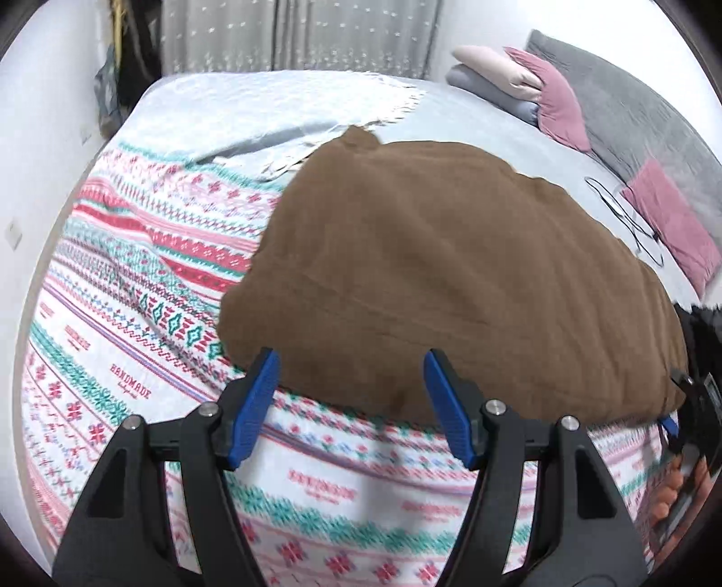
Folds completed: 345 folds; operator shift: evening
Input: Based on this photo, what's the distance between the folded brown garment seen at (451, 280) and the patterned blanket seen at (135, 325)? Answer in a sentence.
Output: The distance is about 22.6 cm.
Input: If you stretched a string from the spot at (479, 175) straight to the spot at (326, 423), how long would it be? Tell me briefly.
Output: Straight line: 28.3 cm.
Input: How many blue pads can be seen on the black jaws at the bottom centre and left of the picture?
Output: Two blue pads
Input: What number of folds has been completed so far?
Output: 345 folds have been completed so far.
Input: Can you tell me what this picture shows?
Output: A brown piece of fabric, apparently a garment, lies on a bed with a colourful patterned cover, with black gripper jaws in front and cushions behind.
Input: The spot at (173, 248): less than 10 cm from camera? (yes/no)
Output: No.
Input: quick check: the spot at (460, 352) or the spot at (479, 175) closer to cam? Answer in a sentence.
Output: That's the spot at (460, 352).
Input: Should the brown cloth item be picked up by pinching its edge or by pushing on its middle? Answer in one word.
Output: Pinching
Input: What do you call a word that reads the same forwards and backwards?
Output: A palindrome
